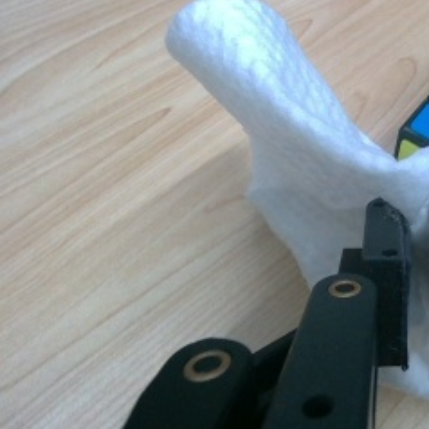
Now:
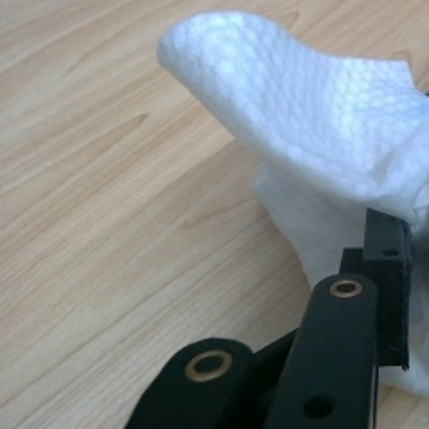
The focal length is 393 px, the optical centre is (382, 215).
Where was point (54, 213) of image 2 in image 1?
[85, 196]
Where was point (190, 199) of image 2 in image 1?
[211, 186]
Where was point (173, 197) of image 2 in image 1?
[195, 184]
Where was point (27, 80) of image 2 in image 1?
[59, 74]
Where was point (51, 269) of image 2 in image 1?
[82, 246]
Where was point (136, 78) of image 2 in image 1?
[160, 75]
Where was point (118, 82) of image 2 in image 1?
[143, 78]
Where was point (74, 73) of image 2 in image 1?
[102, 68]
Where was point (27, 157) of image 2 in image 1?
[59, 144]
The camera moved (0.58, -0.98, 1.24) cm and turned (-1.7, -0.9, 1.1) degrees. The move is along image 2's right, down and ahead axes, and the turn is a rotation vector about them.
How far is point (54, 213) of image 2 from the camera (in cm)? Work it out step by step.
Same point in image 1: (85, 196)
Lens distortion: small
Without the rotation = (85, 196) rotated by (1.7, 0.9, -1.1) degrees = (94, 190)
Shift in x = 94 - 54 = 40 px
Pixels from centre = 94 - 382 = -288 px
Depth = (focal length * move right - pixels from centre * move ahead) / shift = (393 * 0.58 - (-288) * 1.24) / 40 = (227.94 - (-357.12)) / 40 = 585.06 / 40 = 14.6 cm
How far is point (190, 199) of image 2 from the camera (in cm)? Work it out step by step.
Same point in image 1: (211, 186)
Lens distortion: small
Without the rotation = (211, 186) rotated by (1.7, 0.9, -1.1) degrees = (217, 178)
Shift in x = 217 - 190 = 27 px
Pixels from centre = 217 - 382 = -165 px
Depth = (focal length * move right - pixels from centre * move ahead) / shift = (393 * 0.58 - (-165) * 1.24) / 27 = (227.94 - (-204.6)) / 27 = 432.54 / 27 = 16.0 cm
